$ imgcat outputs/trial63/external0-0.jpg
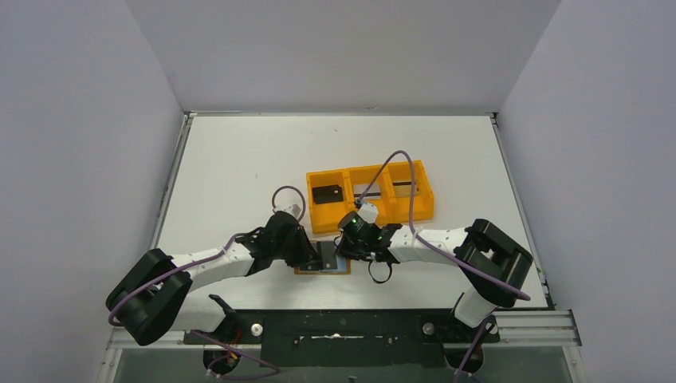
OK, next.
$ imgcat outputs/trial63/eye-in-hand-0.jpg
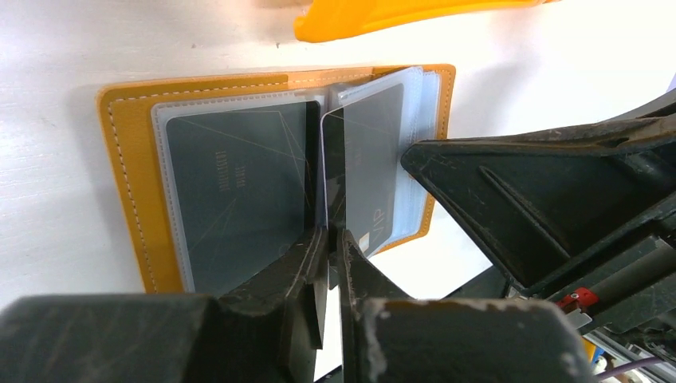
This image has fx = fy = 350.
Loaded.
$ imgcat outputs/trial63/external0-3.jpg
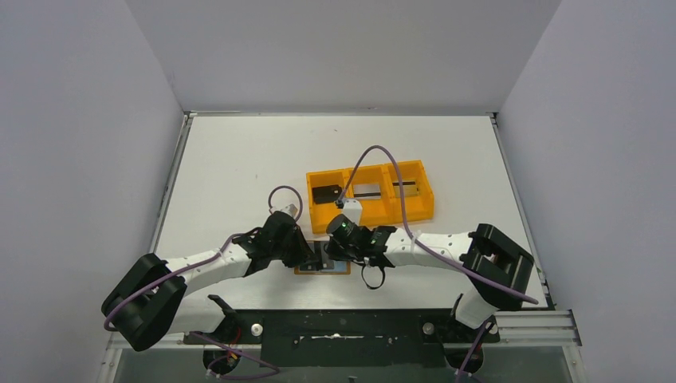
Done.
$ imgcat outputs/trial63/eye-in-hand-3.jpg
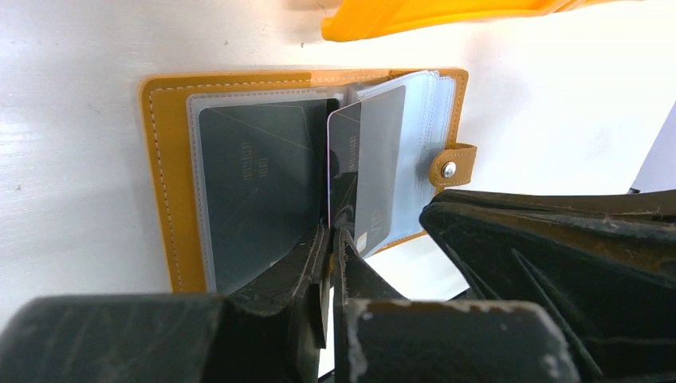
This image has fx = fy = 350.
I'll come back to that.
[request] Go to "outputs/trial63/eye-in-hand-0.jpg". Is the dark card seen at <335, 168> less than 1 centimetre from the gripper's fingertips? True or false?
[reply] false
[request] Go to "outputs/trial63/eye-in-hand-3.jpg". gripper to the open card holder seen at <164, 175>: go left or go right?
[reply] Looks like left.
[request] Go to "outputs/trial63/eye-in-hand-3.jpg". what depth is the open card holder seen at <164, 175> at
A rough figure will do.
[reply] Roughly 11 centimetres from the viewpoint.
